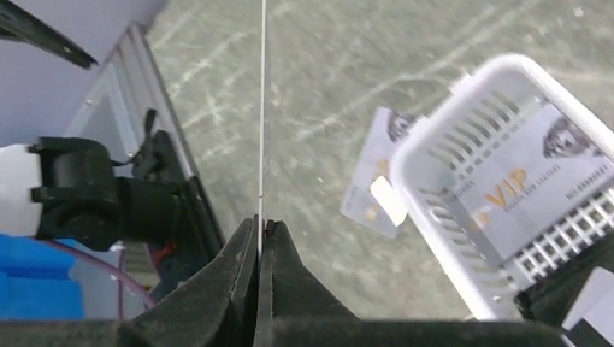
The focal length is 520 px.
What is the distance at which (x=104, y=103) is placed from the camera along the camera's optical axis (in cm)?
70.1

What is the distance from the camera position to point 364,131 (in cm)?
39.9

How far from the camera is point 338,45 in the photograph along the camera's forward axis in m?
0.43

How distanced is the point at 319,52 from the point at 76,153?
0.23 metres

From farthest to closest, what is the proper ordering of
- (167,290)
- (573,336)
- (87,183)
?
1. (167,290)
2. (87,183)
3. (573,336)

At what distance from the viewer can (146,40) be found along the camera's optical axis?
2.175 ft

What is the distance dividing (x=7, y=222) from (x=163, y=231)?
0.462 feet

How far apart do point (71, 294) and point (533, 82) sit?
57.6 centimetres

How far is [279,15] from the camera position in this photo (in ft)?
1.61

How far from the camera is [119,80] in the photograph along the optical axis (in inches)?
26.76

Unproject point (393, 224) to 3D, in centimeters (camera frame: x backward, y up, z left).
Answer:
(-36.7, -3.5, -5.9)

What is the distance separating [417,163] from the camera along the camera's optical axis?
32.7cm

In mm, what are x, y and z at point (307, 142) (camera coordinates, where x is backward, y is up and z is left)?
(-437, 26, 0)

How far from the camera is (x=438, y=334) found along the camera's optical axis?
33 millimetres

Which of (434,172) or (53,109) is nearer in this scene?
(434,172)

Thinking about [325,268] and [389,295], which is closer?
[389,295]

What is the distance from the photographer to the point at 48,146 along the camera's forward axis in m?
0.43

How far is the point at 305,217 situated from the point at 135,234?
0.568 ft

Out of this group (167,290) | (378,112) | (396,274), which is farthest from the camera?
(167,290)

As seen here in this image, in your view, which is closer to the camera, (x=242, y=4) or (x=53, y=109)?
(x=242, y=4)

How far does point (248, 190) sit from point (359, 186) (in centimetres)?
12.4

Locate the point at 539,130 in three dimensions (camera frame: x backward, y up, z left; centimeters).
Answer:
(-30.2, 2.4, -13.2)

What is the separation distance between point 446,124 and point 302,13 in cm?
20.9
